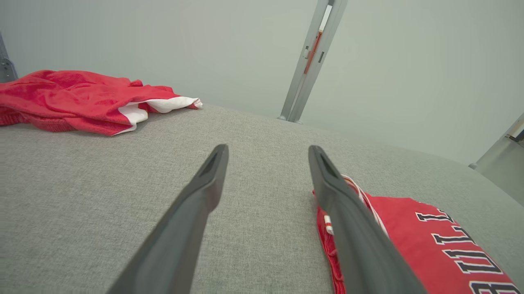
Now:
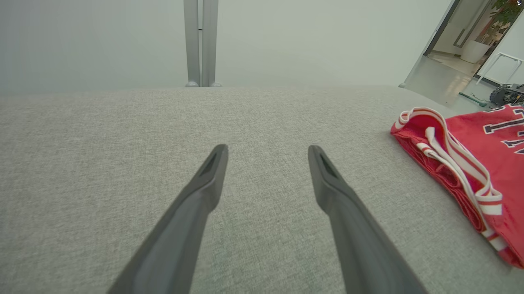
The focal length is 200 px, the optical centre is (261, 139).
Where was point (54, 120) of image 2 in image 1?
[234, 123]
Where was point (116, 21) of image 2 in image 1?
[251, 66]
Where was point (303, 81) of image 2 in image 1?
[372, 136]
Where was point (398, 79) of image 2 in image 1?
[469, 159]
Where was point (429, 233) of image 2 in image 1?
hidden
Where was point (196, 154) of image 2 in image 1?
[307, 162]
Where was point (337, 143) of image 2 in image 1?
[393, 185]
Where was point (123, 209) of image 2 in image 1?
[277, 175]
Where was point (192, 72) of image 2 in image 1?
[285, 109]
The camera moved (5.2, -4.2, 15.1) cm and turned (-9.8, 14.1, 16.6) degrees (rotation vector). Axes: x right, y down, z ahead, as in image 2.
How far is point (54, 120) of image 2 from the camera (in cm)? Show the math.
Match in image 1: (234, 123)
Lens distortion: too large to triangulate
Estimated depth ~ 18.9 cm
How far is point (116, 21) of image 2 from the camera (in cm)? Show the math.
Match in image 1: (251, 66)
Lens distortion: too large to triangulate
Estimated depth ~ 43.8 cm
